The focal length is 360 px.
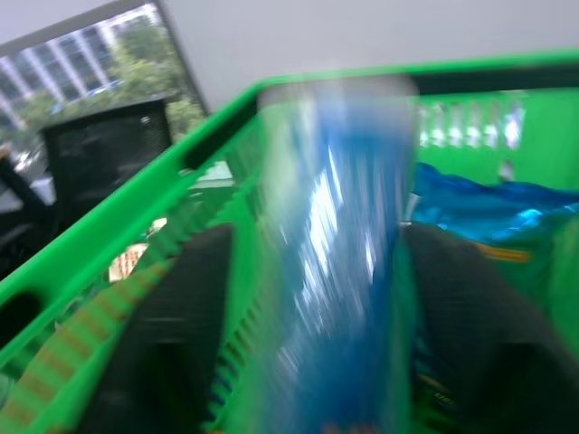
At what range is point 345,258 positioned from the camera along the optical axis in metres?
0.10

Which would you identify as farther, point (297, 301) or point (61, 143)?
point (61, 143)

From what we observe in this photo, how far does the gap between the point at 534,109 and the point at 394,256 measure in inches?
7.03

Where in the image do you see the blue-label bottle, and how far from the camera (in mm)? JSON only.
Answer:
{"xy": [339, 263], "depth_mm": 98}

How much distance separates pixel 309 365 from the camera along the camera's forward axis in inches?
3.59

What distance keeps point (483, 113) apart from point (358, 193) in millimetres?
172

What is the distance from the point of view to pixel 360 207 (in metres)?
0.10

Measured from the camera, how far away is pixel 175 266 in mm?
88

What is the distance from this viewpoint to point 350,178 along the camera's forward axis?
0.11 meters

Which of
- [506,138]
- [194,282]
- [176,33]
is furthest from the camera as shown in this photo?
[176,33]

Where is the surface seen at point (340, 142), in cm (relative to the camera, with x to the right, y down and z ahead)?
(1.6, -2.3, 10.9)

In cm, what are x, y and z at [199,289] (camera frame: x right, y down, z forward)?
(-2.0, 1.6, 7.9)

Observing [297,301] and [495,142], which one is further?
[495,142]

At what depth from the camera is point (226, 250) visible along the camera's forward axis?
101 millimetres

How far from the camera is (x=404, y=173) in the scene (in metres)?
0.11

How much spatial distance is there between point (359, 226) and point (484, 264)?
34mm

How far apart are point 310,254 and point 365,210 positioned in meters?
0.02

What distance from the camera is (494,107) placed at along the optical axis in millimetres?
223
